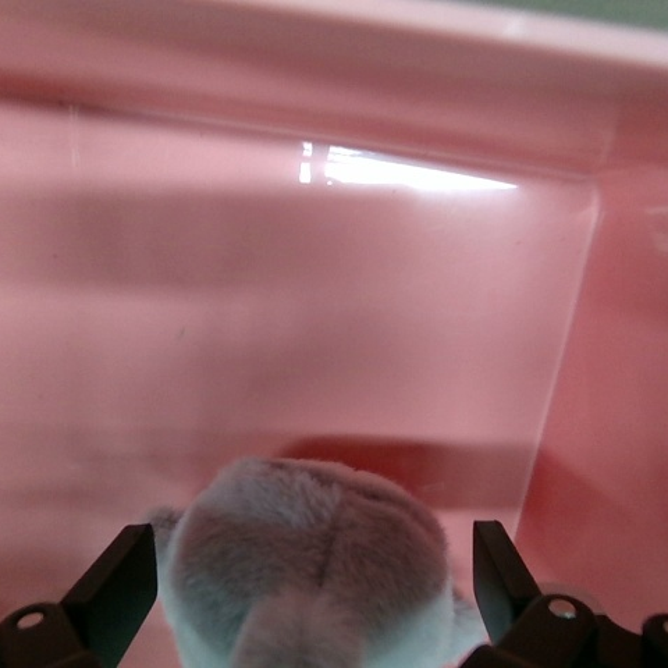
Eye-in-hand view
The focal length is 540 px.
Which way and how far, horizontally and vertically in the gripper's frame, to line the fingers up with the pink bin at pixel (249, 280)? The in-plane displacement from the gripper axis to the pink bin at pixel (249, 280) amounts to 2.1 cm left and 7.6 cm up.
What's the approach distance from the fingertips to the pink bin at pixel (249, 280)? Ignoring sideways offset, the pink bin at pixel (249, 280) is ahead of the fingertips along the gripper's axis by 1.8 cm.
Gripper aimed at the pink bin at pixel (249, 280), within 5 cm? No
